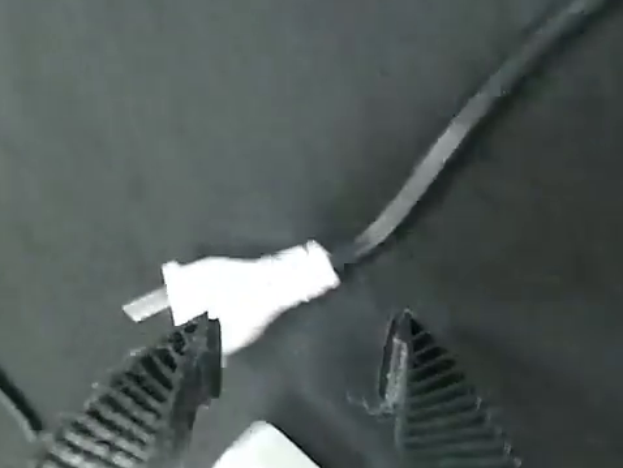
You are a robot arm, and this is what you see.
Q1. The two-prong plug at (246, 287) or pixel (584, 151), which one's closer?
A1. pixel (584, 151)

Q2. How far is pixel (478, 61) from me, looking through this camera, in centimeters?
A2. 13.3

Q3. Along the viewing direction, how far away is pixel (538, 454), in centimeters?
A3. 13.6

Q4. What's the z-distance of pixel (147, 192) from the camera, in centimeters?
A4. 15.8

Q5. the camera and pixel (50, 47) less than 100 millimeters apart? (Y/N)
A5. N.

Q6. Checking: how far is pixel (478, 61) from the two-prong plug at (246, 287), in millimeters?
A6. 74

